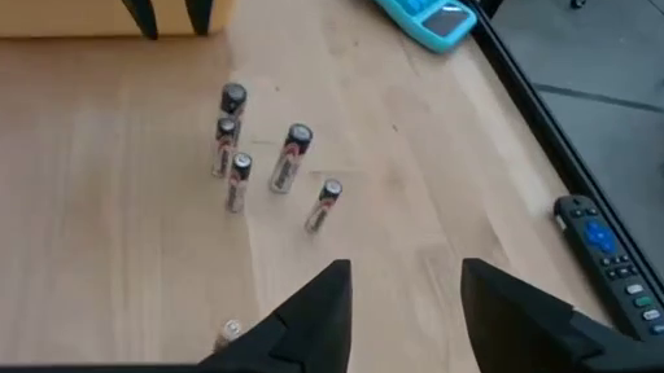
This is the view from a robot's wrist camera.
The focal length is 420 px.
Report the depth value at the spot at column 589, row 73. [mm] Roughly 2639 millimetres
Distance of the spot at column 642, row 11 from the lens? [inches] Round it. Roughly 155 inches
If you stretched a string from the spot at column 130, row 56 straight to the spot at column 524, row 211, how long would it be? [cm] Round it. Roughly 32 centimetres
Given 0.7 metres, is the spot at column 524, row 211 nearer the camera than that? Yep
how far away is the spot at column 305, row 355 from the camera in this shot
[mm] Roughly 61 millimetres
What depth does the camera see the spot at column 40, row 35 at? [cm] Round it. Roughly 29 centimetres
